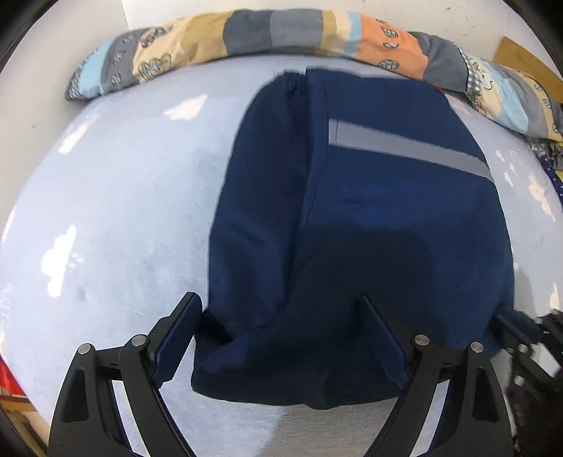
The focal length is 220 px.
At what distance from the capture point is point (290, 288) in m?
0.123

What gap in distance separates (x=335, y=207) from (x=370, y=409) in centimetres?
14.3

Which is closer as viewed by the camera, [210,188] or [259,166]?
[259,166]

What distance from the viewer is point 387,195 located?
0.465 feet

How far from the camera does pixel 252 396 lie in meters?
0.099

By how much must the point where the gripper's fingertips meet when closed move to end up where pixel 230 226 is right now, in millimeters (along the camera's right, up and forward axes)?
(-32, 40, 7)

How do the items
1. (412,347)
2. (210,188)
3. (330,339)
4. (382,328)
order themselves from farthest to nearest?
(210,188)
(330,339)
(382,328)
(412,347)

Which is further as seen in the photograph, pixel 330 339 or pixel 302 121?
pixel 302 121

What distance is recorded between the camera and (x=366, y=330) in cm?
10.1

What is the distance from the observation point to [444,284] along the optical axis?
11.6 cm

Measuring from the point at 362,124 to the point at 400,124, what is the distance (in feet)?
0.140

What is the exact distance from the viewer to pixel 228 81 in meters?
0.321

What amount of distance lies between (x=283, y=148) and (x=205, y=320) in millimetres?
131

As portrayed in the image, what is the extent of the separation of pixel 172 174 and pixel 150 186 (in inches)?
1.11

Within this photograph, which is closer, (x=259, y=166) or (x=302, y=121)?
(x=259, y=166)

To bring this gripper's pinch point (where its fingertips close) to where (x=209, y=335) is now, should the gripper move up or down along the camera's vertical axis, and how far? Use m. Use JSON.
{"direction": "down", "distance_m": 0.025}

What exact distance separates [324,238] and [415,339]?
83 millimetres

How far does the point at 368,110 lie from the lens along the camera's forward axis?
161mm

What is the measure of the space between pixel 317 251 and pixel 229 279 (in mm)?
56

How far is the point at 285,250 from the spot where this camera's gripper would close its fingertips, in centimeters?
2.6

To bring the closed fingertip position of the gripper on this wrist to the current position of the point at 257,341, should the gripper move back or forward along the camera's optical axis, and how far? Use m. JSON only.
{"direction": "back", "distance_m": 0.022}

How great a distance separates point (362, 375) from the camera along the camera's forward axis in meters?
0.098

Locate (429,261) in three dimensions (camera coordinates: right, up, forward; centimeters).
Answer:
(10.4, -1.8, 12.4)

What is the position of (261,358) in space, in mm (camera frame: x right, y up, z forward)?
(-10, -67, 104)

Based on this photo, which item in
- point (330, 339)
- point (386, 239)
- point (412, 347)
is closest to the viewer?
point (412, 347)

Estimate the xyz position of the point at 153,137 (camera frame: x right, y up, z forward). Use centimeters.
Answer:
(-17.9, 14.0, 24.9)

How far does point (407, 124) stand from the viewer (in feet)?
0.515
